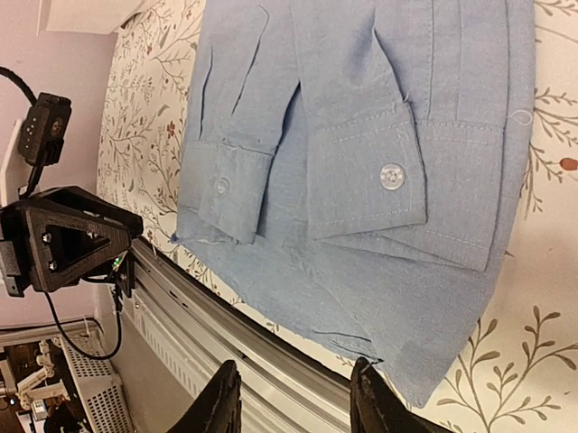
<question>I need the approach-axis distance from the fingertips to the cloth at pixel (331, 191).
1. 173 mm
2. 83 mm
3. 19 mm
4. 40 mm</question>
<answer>2.</answer>
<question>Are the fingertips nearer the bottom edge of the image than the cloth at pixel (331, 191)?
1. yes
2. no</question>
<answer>1.</answer>
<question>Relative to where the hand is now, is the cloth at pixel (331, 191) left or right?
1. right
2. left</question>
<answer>1.</answer>
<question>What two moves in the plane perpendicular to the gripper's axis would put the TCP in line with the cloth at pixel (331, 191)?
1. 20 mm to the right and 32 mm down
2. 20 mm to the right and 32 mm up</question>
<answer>2.</answer>
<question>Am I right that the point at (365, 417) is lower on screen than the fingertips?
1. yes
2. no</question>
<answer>1.</answer>
